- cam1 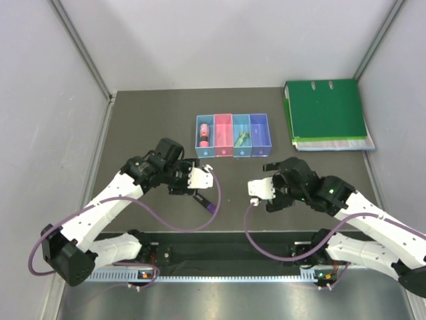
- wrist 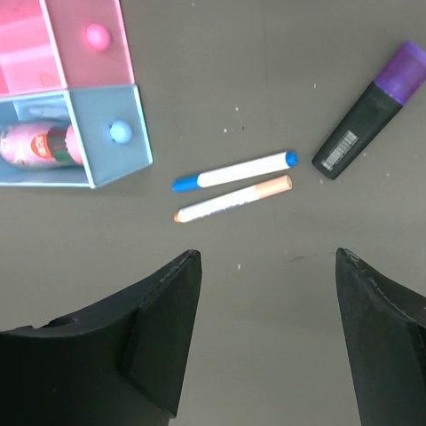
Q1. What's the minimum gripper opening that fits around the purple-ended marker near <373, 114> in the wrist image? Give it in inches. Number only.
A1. 1.0

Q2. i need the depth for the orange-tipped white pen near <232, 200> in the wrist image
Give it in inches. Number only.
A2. 12.2

